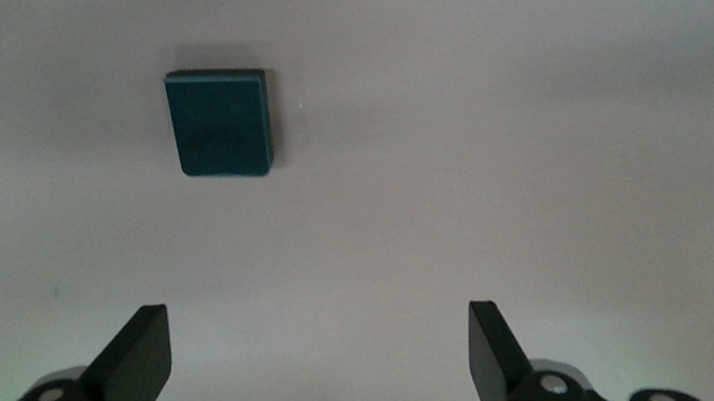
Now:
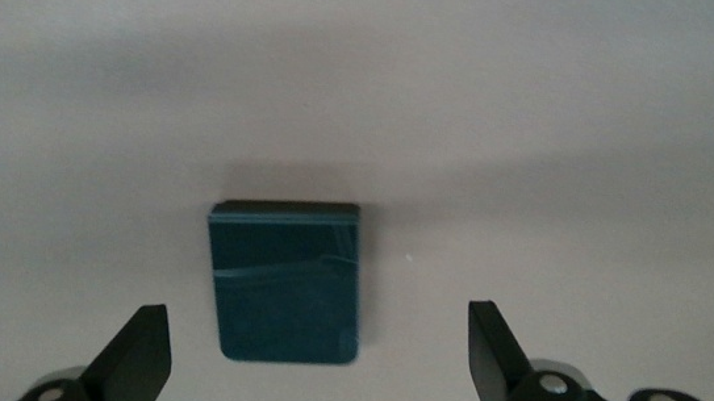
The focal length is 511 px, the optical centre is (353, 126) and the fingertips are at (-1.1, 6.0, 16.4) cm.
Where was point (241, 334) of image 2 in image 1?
[194, 158]
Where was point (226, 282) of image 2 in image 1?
[181, 122]
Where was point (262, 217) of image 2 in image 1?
[199, 78]
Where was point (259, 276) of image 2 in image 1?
[204, 118]
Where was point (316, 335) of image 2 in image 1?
[242, 156]
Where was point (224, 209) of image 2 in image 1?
[175, 75]
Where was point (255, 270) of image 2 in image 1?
[201, 114]
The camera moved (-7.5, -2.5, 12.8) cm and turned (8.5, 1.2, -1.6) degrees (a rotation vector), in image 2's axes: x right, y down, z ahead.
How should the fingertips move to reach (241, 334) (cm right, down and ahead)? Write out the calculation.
Same point in image 1: (194, 158)
Lens distortion: small
Corrected for the turn = (194, 158) rotated by (-8.5, -1.2, 1.6) degrees = (177, 231)
Shift in y = 231 - 334 = -103 px
Pixels from centre = 231 - 126 = 105 px
Depth = (focal length × move down - pixels from centre × move ahead) / shift = (511 × (-2.5) - 105 × 12.8) / (-103) = (-1277.5 - 1344) / (-103) = -2621.5 / (-103) = 25.5 cm
Right of the camera = (x - centre x) × depth / focal length = (241 - 353) × 25.5 / 511 = -5.6 cm
Down from the camera = (y - centre y) × depth / focal length = (334 - 126) × 25.5 / 511 = 10.4 cm
Offset = (right, down, depth) - fingertips = (-5.6, 10.4, 25.5) - (-1.1, 6.0, 16.4) = (-4.5, 4.4, 9.1) cm
Between the fingers? no
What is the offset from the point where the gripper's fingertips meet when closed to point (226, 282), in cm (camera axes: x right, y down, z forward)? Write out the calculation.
Same point in image 1: (181, 122)
Lens distortion: small
Corrected for the turn = (181, 122) rotated by (-8.5, -1.2, 1.6) degrees = (166, 193)
Shift in y = 193 - 282 = -89 px
Pixels from centre = 193 - 126 = 67 px
Depth = (focal length × move down - pixels from centre × move ahead) / shift = (511 × (-2.5) - 67 × 12.8) / (-89) = (-1277.5 - 857.6) / (-89) = -2135.1 / (-89) = 24.0 cm
Right of the camera = (x - centre x) × depth / focal length = (226 - 353) × 24.0 / 511 = -6.0 cm
Down from the camera = (y - centre y) × depth / focal length = (282 - 126) × 24.0 / 511 = 7.3 cm
Offset = (right, down, depth) - fingertips = (-6.0, 7.3, 24.0) - (-1.1, 6.0, 16.4) = (-4.9, 1.3, 7.6) cm
Between the fingers? no
